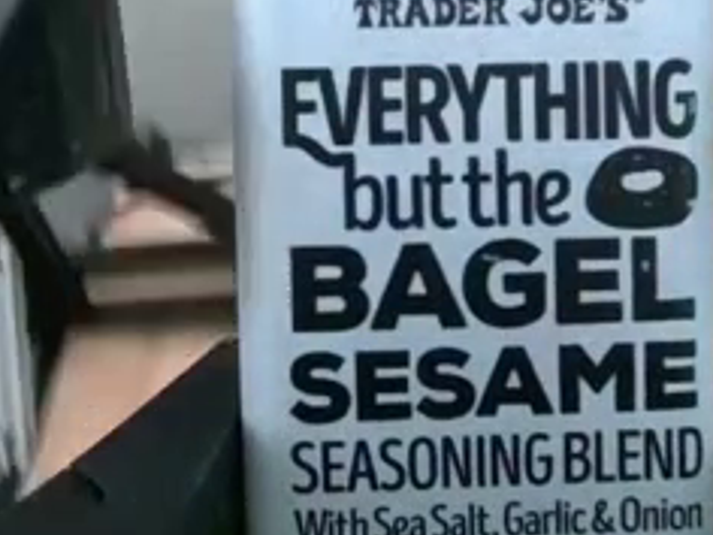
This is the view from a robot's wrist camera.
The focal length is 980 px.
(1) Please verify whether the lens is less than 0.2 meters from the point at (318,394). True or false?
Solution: True.
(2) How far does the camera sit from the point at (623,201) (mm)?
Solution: Depth: 78 millimeters.
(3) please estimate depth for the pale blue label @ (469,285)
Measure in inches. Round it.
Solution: 3 inches, roughly.
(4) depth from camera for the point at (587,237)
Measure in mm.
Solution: Maybe 78 millimeters.
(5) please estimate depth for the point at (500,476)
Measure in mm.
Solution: I'd estimate 80 millimeters.
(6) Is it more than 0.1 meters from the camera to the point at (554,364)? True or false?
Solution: False.
